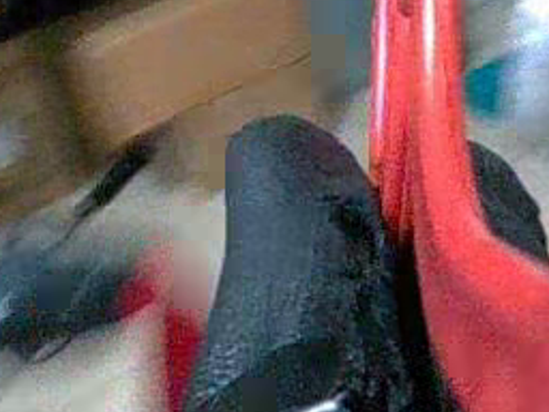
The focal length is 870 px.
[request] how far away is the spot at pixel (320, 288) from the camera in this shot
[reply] 2.6 inches
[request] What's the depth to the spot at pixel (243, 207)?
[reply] 3.0 inches
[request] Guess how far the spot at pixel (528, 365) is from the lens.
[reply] 2.5 inches
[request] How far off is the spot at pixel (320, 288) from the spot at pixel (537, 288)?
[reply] 0.6 inches
